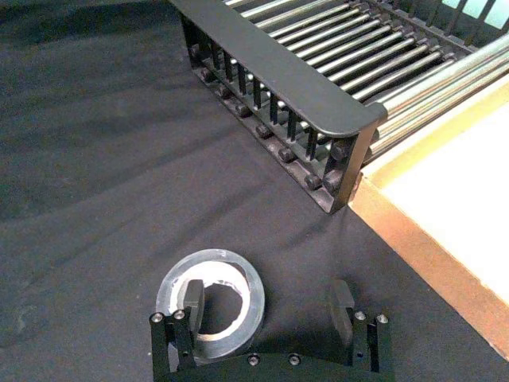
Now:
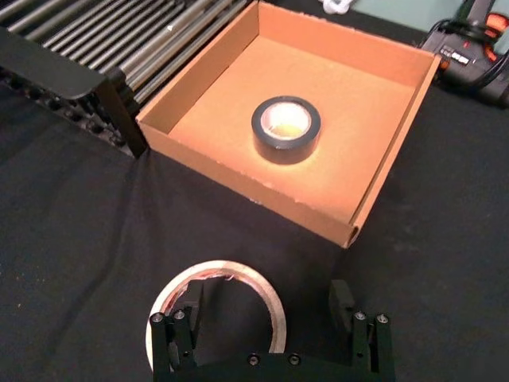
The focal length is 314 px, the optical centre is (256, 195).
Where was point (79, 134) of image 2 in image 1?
[264, 155]
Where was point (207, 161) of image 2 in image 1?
[449, 267]
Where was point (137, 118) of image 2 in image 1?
[364, 171]
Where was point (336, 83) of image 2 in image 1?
out of view
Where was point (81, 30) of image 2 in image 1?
[290, 38]
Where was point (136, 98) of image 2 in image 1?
[373, 145]
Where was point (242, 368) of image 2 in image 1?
on the gripper
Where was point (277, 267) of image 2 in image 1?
out of view
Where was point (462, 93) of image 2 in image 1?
out of view
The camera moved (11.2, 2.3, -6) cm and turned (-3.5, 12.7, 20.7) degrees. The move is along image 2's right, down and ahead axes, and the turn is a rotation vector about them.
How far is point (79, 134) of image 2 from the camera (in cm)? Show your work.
Match in image 1: (264, 155)
Lens distortion: small
Without the rotation = (264, 155) rotated by (3.5, -12.7, -20.7) degrees = (176, 147)
Parallax in x = 176 - 79 = 97 px
Pixels from centre = 176 - 256 = -80 px
Depth = (focal length · move right - pixels from centre · move ahead) / parallax = (314 · 11.2 - (-80) · (-6)) / 97 = (3516.8 - 480) / 97 = 3036.8 / 97 = 31.3 cm
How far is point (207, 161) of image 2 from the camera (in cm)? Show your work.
Match in image 1: (449, 267)
Lens distortion: small
Without the rotation = (449, 267) rotated by (3.5, -12.7, -20.7) degrees = (372, 188)
Parallax in x = 372 - 207 = 165 px
Pixels from centre = 372 - 256 = 116 px
Depth = (focal length · move right - pixels from centre · move ahead) / parallax = (314 · 11.2 - 116 · (-6)) / 165 = (3516.8 - (-696)) / 165 = 4212.8 / 165 = 25.5 cm
